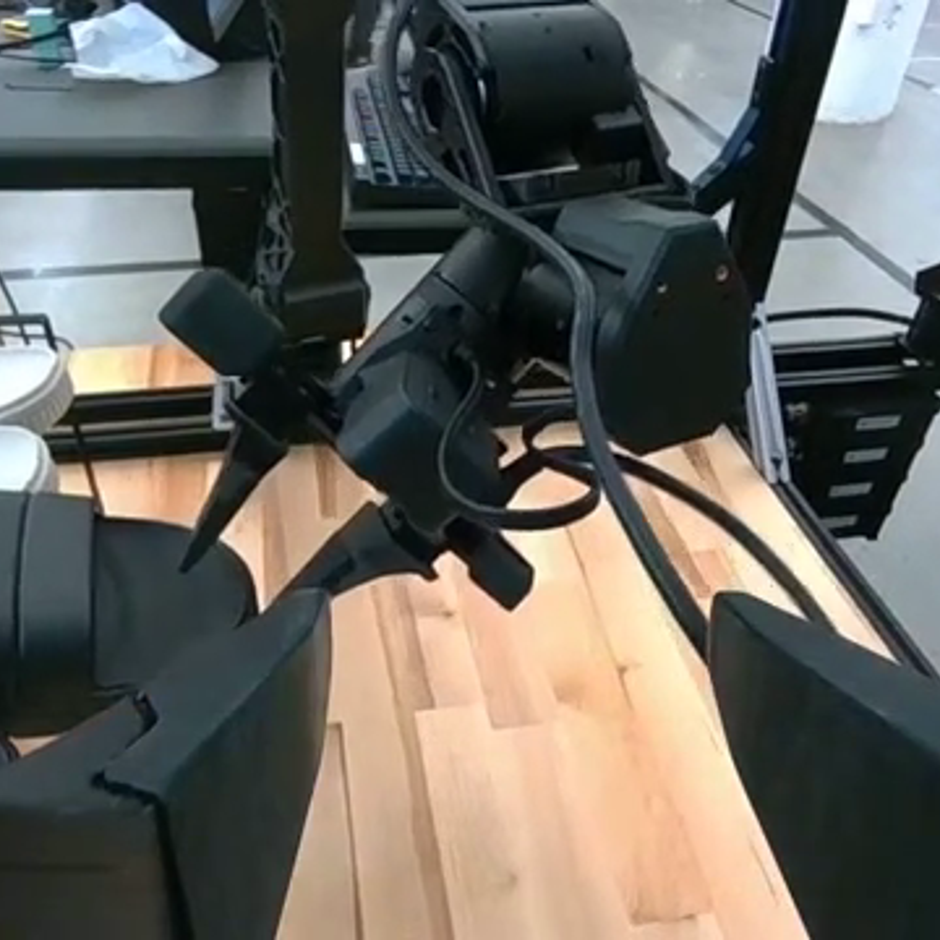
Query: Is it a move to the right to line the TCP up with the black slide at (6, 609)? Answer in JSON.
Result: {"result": false}
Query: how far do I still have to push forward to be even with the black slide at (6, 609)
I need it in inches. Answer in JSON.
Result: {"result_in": 6.8}
